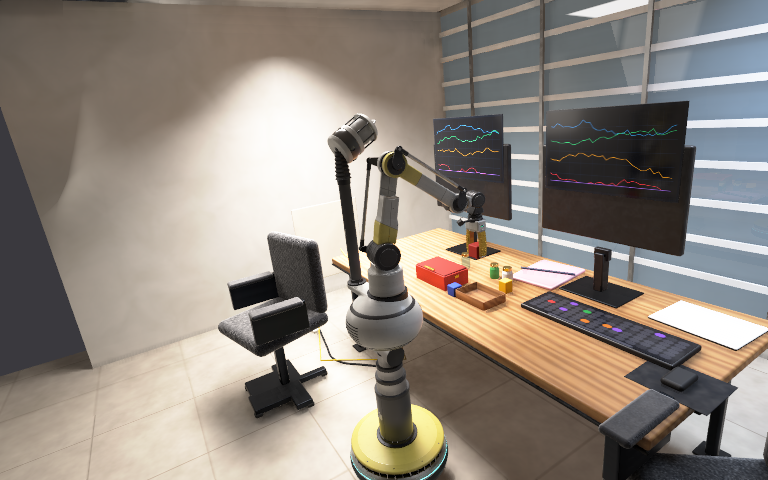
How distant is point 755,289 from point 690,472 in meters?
1.896

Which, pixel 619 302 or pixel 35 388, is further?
pixel 35 388

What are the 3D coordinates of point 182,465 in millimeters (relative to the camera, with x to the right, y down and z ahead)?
(-1116, 1248, 2291)

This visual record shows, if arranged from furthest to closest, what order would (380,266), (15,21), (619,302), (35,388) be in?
(35,388)
(15,21)
(619,302)
(380,266)

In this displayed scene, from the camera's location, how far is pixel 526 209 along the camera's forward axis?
3971 millimetres

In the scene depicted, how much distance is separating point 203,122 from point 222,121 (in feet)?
0.496

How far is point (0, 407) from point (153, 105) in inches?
97.29

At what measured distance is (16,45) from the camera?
108.71 inches

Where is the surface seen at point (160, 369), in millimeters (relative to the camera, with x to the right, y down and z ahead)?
(-1761, 1020, 3261)

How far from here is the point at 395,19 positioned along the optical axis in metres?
4.135

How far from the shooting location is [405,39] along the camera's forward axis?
4.237 meters

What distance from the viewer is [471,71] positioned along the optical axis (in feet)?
13.571

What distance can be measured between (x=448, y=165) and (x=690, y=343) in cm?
177.3

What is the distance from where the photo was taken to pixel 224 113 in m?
3.500

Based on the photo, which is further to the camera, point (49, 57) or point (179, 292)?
point (179, 292)

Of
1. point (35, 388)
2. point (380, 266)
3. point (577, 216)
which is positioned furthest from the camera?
point (35, 388)

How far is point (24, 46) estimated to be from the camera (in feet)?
9.128

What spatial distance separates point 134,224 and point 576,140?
3239mm

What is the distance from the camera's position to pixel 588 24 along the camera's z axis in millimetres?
3061

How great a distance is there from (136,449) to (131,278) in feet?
4.759

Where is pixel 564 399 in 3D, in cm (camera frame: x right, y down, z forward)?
(64.2, 56.7, 147.2)

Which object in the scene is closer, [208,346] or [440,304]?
[440,304]

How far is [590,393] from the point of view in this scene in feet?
4.735
